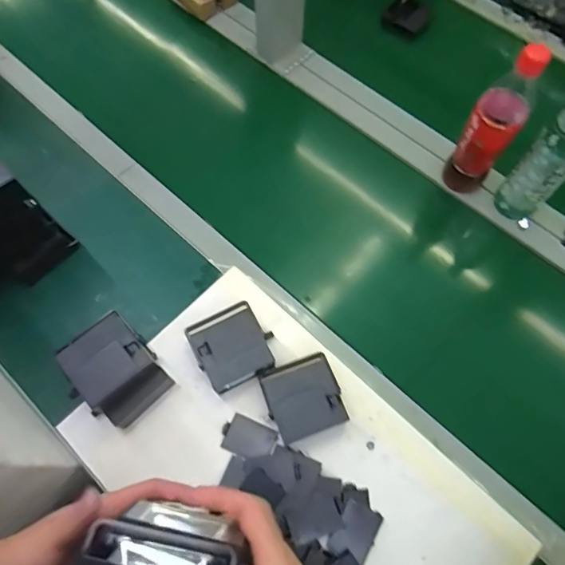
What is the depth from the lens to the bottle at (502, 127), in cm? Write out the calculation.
Edges: (547, 47), (446, 186)
True span across the line of sight ≈ 23.7 cm
Span in pixels = √((547 − 446)² + (186 − 47)²) = 172 px
Focal length ≈ 450 px
Distance = focal length × true span / span in pixels = 450 × 23.7 / 172 = 62.0 cm
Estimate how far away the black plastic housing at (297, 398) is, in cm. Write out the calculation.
Edges: (289, 362), (316, 432)
True span across the line of sight ≈ 9.8 cm
Span in pixels = √((316 − 289)² + (432 − 362)²) = 75 px
Distance = focal length × true span / span in pixels = 450 × 9.8 / 75 = 58.8 cm
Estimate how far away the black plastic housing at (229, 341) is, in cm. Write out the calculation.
Edges: (199, 367), (270, 332)
True span across the line of sight ≈ 10.4 cm
Span in pixels = √((270 − 199)² + (367 − 332)²) = 79 px
Distance = focal length × true span / span in pixels = 450 × 10.4 / 79 = 59.2 cm
